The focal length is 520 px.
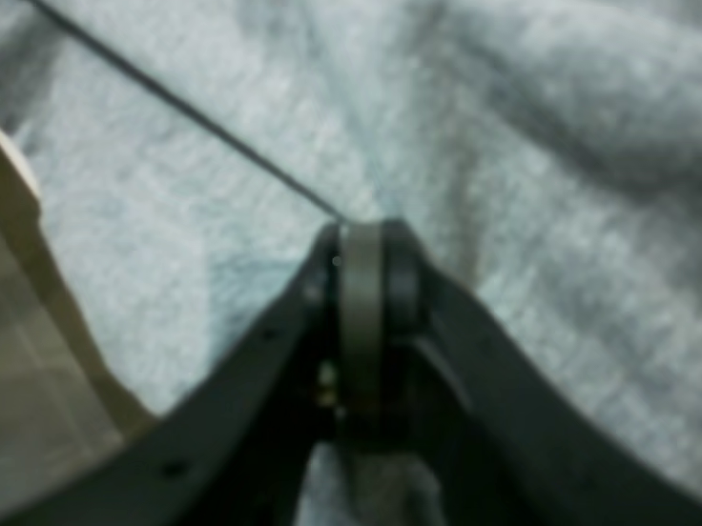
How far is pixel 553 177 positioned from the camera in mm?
117

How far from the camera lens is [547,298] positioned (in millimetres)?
117

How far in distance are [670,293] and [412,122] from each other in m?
0.068

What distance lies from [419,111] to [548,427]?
0.276 feet

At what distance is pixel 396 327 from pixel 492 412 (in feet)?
0.095

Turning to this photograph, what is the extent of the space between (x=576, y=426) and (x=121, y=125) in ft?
0.532

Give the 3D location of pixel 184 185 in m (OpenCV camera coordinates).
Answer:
(-0.049, -0.023, 0.158)

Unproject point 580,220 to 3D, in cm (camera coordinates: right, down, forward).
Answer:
(5.1, -0.9, 11.5)

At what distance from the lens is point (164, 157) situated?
0.536 feet

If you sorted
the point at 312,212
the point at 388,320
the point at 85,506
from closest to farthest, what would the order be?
the point at 85,506 < the point at 388,320 < the point at 312,212

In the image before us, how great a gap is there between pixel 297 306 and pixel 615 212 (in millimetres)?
72

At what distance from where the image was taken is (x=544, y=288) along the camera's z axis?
0.386 feet

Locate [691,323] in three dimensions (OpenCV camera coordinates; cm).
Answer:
(7.1, 1.3, 10.5)

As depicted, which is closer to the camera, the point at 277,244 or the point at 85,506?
the point at 85,506

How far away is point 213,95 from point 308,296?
0.083m

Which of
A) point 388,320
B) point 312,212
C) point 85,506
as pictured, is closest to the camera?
point 85,506

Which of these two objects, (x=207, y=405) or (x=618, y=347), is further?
(x=618, y=347)

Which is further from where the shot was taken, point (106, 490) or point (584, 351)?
point (584, 351)

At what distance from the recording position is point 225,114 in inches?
5.85

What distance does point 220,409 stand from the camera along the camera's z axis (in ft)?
0.222

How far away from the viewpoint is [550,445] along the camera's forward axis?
0.195ft

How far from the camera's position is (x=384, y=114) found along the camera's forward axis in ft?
0.417

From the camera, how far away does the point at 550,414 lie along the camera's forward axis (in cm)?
6.5
